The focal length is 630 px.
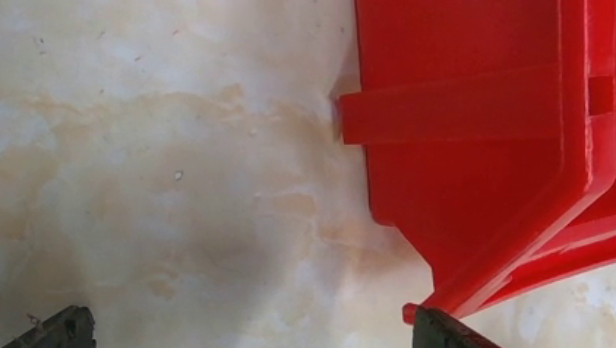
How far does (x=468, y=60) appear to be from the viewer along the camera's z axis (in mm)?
154

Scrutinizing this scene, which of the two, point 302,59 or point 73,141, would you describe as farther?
point 302,59

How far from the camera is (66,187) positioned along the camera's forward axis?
0.475ft

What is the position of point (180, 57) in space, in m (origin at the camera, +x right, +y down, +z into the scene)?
(-0.032, -0.029, 0.161)

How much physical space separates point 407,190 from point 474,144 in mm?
28

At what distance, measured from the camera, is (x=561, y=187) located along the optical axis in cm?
13.4

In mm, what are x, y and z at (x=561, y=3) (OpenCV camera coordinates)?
(48, -32, 130)

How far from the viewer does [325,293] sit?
18.6 cm

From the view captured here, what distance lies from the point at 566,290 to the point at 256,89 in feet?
0.495

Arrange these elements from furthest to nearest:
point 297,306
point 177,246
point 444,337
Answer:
point 297,306
point 177,246
point 444,337

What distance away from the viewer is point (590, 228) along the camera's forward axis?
0.605 feet

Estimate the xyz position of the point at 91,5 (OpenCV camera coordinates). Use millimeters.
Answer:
(-51, -39, 148)

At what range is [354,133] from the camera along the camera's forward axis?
185 mm

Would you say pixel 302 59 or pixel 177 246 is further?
pixel 302 59

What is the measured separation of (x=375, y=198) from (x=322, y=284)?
30mm

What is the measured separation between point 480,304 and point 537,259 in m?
0.022

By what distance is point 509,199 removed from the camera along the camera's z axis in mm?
150

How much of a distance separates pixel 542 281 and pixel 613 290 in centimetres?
10.7

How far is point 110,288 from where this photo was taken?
0.493 ft

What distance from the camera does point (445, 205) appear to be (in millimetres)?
169

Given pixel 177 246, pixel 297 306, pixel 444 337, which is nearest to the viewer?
pixel 444 337

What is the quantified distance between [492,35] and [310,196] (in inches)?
2.54

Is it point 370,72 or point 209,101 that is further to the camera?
point 370,72
